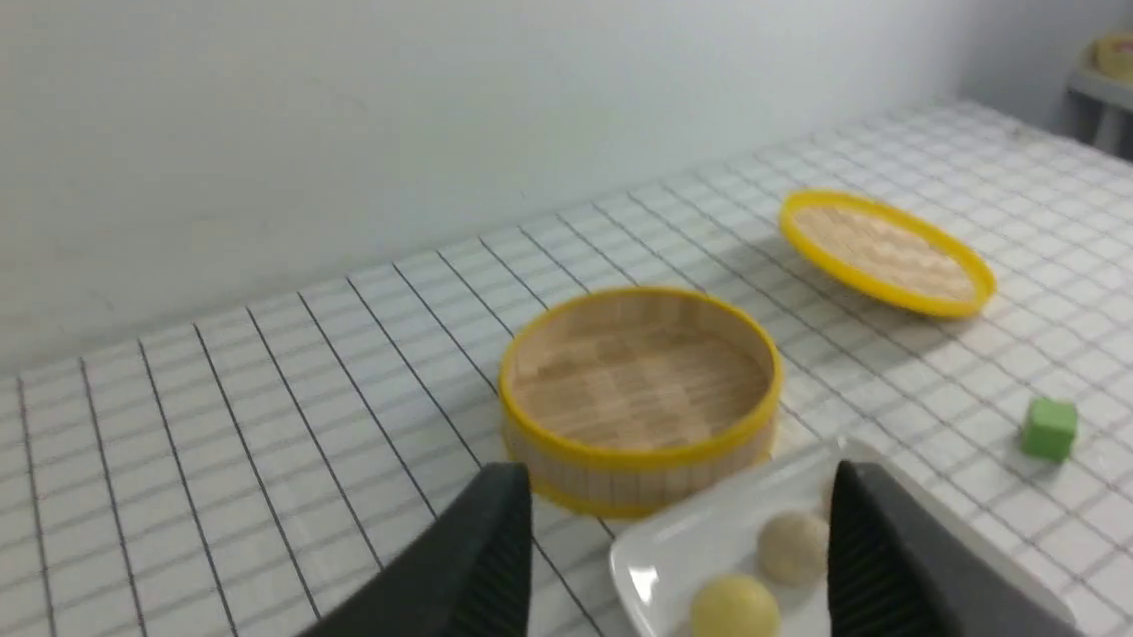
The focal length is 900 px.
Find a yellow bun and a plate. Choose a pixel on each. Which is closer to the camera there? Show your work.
Yellow bun: pixel (745, 605), depth ≈ 55.4 cm
Plate: pixel (692, 545), depth ≈ 63.3 cm
Comparison: 55.4 < 63.3
Closer to the camera: yellow bun
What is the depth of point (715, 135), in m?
1.128
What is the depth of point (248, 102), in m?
0.808
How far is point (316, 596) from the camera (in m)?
0.613
